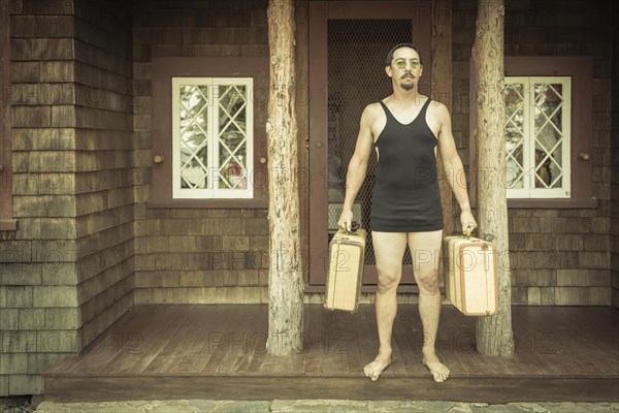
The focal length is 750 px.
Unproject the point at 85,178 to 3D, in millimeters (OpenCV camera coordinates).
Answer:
(-1472, -186, 4910)

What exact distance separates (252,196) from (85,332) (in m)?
1.85

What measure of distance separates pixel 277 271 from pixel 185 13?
2.55m

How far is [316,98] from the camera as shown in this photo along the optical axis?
5918mm

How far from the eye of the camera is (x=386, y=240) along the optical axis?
4234 millimetres

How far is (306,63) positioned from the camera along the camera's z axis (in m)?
5.90

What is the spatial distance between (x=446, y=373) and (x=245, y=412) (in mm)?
1156

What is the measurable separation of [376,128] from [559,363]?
1.78m

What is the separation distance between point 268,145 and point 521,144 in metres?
2.51

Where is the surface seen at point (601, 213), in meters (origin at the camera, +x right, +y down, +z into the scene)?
(2.38, 0.05, 6.09)

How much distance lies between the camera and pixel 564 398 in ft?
14.0

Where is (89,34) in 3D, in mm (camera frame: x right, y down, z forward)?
(-1468, -1145, 4988)

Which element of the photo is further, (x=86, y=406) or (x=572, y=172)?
(x=572, y=172)

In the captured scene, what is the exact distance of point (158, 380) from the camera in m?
4.32

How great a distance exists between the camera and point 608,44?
6.02 metres

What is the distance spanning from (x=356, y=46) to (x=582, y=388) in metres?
3.07

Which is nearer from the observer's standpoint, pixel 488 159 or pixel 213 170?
pixel 488 159

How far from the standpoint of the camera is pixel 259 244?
20.2 feet

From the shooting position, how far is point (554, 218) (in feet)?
20.0

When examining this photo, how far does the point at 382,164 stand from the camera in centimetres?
424

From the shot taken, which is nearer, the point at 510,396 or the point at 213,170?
the point at 510,396
